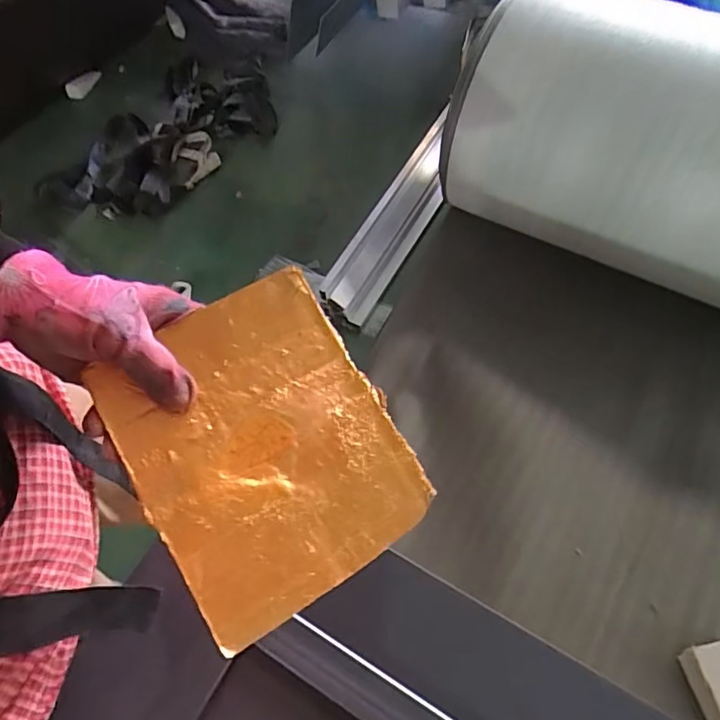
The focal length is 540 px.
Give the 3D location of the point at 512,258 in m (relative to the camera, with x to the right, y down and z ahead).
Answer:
(0.405, -0.271, 1.441)

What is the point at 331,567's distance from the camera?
11.51 inches

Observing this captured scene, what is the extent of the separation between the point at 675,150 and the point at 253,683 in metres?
1.24

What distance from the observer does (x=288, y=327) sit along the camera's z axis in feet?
1.09

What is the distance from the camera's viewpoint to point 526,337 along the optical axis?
1483mm

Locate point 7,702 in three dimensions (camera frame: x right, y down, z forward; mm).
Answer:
(-228, 221, 350)

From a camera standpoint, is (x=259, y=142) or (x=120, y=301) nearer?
(x=120, y=301)

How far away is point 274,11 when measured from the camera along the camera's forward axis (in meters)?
1.87

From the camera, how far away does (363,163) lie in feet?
5.39

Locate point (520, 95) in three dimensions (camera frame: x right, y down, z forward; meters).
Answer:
(0.360, -0.593, 1.215)

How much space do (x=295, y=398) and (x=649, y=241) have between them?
46.52 inches

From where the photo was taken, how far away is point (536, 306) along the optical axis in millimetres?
1450

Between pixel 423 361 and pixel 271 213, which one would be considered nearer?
pixel 423 361

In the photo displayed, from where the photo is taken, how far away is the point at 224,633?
276 mm

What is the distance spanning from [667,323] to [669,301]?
54 mm

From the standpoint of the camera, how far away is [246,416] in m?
0.31

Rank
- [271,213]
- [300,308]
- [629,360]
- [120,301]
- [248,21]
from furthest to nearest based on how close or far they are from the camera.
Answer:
[248,21] → [271,213] → [629,360] → [300,308] → [120,301]

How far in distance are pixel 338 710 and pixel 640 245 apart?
1.18 m

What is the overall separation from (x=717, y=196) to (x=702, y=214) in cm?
4.3

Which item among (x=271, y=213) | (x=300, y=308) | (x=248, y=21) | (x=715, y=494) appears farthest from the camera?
(x=248, y=21)

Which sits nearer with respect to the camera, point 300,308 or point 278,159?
point 300,308

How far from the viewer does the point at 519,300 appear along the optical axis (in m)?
1.46

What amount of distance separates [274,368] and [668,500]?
47.44 inches
